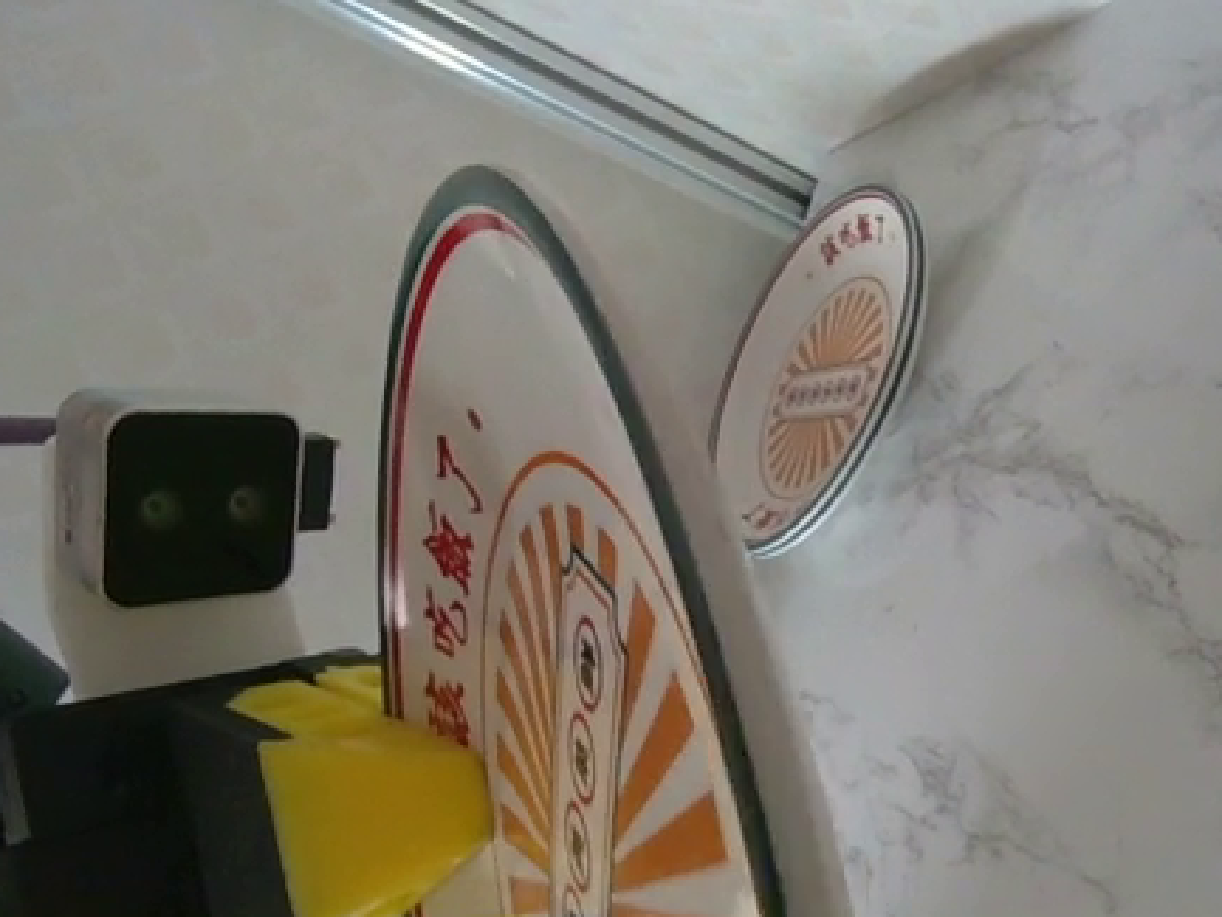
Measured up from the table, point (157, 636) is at 0.265 m.
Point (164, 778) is 0.255 m above the table.
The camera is 0.255 m above the table.
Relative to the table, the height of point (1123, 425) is 0.000 m.
